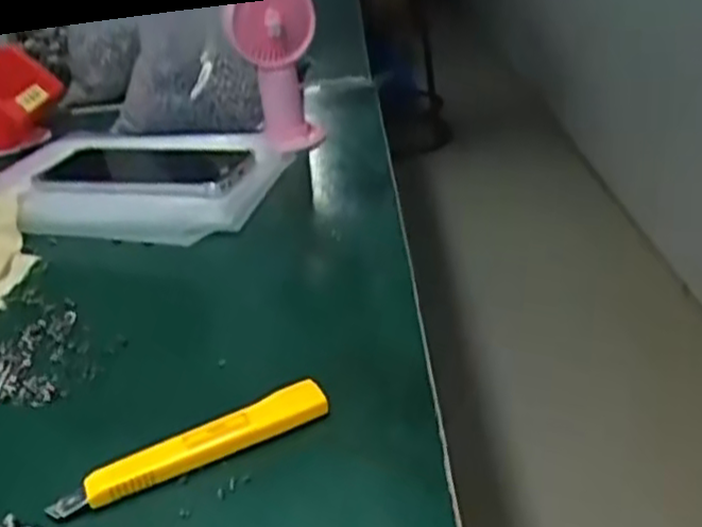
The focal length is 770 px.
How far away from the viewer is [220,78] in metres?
0.73

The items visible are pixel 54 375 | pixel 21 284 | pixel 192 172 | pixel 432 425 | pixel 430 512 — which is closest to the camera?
pixel 430 512

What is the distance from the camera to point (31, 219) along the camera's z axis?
60.4 cm

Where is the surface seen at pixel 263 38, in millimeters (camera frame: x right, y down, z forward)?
(-75, -194, 671)

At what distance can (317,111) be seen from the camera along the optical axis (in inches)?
34.86

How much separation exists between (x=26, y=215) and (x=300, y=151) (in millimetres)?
238

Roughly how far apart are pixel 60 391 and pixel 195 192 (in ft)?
0.71

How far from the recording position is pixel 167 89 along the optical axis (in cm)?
71.2

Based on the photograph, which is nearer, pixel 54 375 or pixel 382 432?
pixel 382 432

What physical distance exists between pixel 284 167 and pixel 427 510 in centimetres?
38.1

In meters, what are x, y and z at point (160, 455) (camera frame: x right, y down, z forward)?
(-0.086, 0.087, 0.351)

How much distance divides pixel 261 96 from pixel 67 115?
0.973 feet

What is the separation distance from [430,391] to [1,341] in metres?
0.26

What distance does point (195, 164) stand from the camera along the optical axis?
0.72 metres

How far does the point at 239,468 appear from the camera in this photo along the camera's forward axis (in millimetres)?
355

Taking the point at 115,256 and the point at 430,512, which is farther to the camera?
the point at 115,256

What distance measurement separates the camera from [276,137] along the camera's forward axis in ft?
2.40

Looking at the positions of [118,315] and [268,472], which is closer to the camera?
[268,472]

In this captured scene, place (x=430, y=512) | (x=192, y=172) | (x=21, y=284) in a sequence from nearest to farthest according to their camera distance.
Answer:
(x=430, y=512)
(x=21, y=284)
(x=192, y=172)

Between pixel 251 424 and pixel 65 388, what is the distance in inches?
4.81

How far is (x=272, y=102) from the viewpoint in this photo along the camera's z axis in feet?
2.33

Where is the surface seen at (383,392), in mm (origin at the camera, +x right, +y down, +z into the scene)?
(17, 67, 401)

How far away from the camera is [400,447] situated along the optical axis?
367mm
